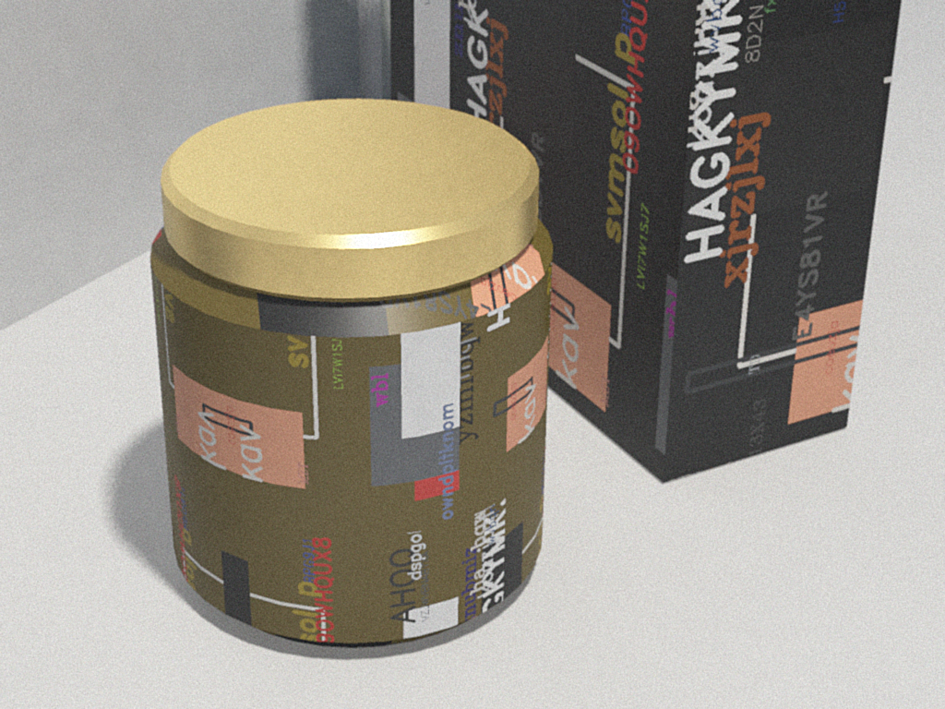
Along the camera's viewing axis, the spot at x=135, y=329 is 53.9 cm out.
In this image, the depth of the jar at x=353, y=367 is roughly 36.2 cm.
The distance between the lens and the spot at x=424, y=374 is 36.6 cm.
